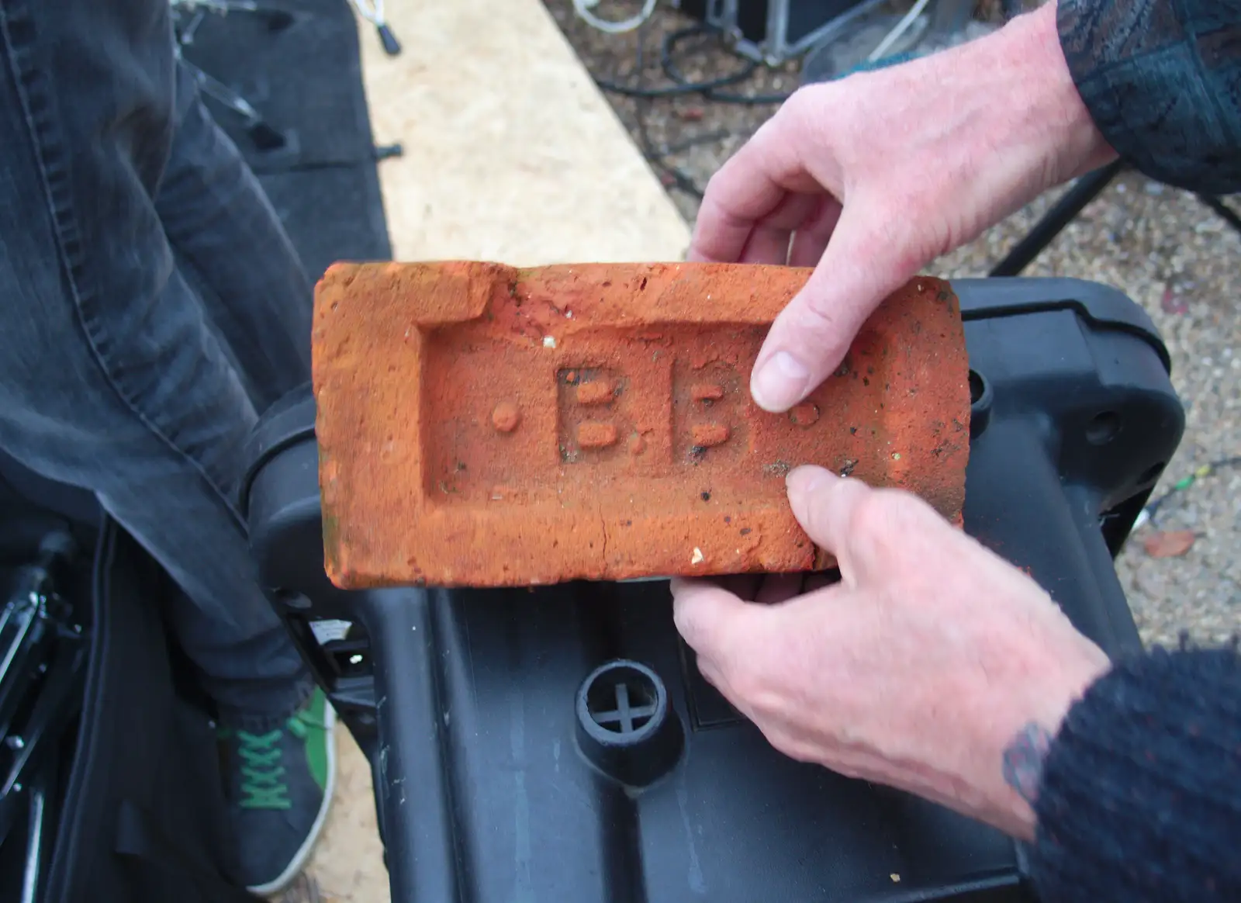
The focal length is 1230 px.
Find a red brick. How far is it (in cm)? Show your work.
Pixel: (602, 420)
Edges: (319, 430), (965, 406)
Size in pixels = √((965 - 319)² + (430 - 406)²) = 646 px
Actual size ≈ 22.3 cm
Depth = focal length × actual size / size in pixels = 1230 × 22.3 / 646 = 42.5 cm
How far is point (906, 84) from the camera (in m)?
0.454
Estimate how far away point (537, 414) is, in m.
0.427
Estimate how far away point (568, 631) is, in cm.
44.0
